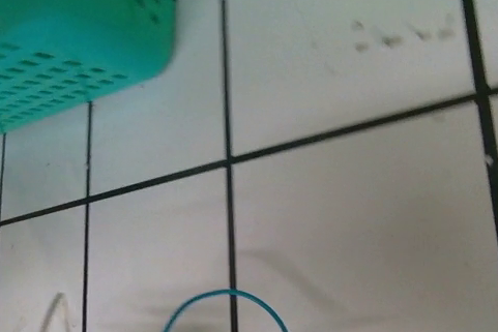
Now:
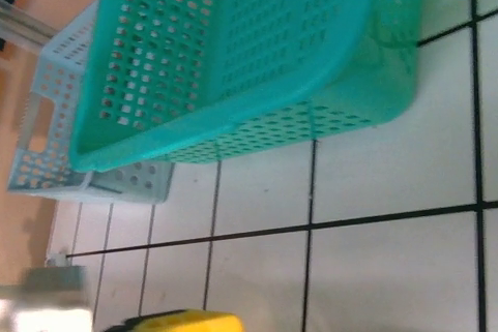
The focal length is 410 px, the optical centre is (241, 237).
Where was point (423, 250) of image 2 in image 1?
[184, 213]
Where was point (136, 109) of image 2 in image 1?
out of view
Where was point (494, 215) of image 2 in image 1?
[240, 170]
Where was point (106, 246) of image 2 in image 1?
out of view
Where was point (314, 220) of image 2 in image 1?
[91, 192]
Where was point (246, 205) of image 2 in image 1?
[30, 182]
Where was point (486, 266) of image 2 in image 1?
[235, 223]
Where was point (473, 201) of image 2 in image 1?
[224, 156]
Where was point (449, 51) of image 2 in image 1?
[202, 1]
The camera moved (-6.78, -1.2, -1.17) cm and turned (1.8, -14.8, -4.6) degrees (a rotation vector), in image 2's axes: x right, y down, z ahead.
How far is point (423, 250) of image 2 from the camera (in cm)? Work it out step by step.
Same point in image 1: (184, 213)
Lens distortion: small
Corrected for the turn = (184, 213) rotated by (-1.8, 14.8, 4.6) degrees = (292, 226)
Parallax in x = 292 - 423 = -131 px
Pixels from centre = 292 - 241 = 51 px
Depth = (focal length * move right - pixels from centre * move ahead) / parallax = (410 * (-6.78) - 51 * (-1.17)) / (-131) = (-2779.8 - (-59.67)) / (-131) = -2720.13 / (-131) = 20.8 cm
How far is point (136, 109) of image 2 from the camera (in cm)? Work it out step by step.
Same point in image 1: out of view, so can't triangulate
Depth by eye ≈ 33.4 cm
